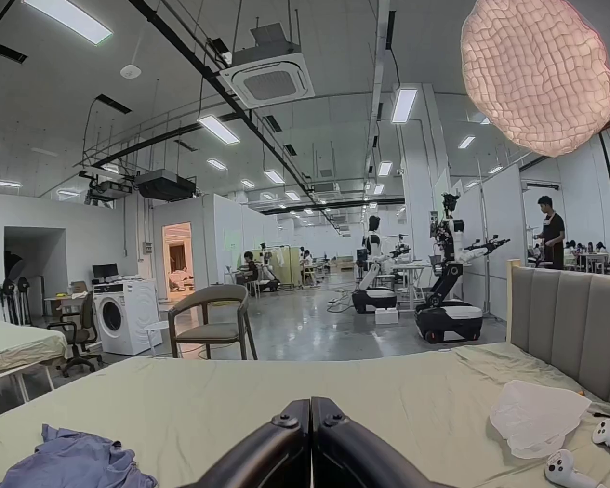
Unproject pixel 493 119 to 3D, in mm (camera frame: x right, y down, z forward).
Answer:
(985, -707, 1153)

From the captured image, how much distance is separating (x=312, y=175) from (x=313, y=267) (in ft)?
10.555

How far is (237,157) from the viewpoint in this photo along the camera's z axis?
8642 millimetres

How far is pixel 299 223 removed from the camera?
8.428 metres

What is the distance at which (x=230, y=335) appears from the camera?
177.2 centimetres

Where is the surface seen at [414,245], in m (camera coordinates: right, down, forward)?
(2.487, -0.011, 5.923)

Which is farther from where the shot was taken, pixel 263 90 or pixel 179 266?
pixel 179 266

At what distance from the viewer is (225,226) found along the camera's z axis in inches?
313.58

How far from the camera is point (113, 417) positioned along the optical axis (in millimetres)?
612

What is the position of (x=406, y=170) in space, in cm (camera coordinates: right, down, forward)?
(239.4, -181.7, 617.2)

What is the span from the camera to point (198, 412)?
0.695 m

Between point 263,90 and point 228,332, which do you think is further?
point 263,90

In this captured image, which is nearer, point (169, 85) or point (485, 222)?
point (485, 222)

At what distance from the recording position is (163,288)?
25.438ft

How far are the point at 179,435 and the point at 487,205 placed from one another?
377.8 cm

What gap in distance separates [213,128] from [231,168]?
13.855ft

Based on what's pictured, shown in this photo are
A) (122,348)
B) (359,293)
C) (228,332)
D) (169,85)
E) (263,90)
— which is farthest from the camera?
(169,85)

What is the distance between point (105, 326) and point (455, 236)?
13.169 ft

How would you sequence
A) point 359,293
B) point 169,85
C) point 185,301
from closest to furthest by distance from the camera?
1. point 185,301
2. point 359,293
3. point 169,85

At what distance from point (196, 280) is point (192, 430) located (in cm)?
761.4

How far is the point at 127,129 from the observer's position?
21.645ft

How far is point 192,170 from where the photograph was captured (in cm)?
852.1

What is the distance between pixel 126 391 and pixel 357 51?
20.914 feet
